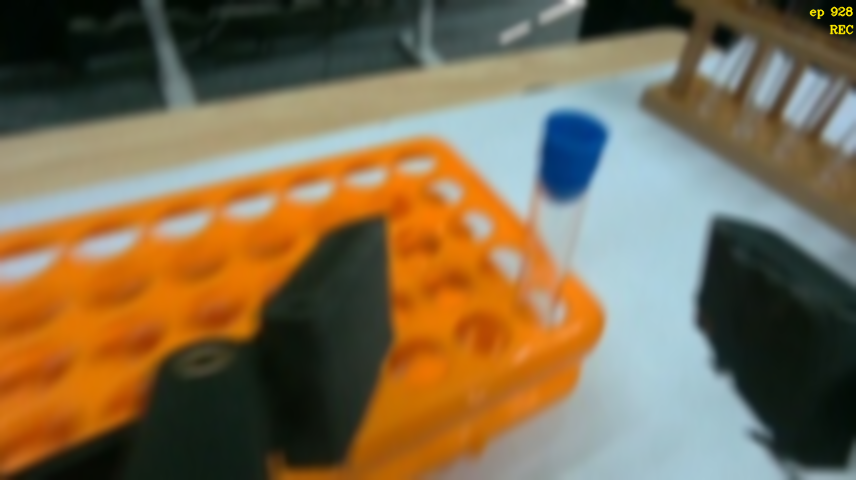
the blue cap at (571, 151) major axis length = 2.1 cm
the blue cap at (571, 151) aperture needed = 1.4 cm
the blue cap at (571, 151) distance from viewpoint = 12.6 cm
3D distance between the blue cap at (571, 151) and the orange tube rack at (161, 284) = 13.1 cm
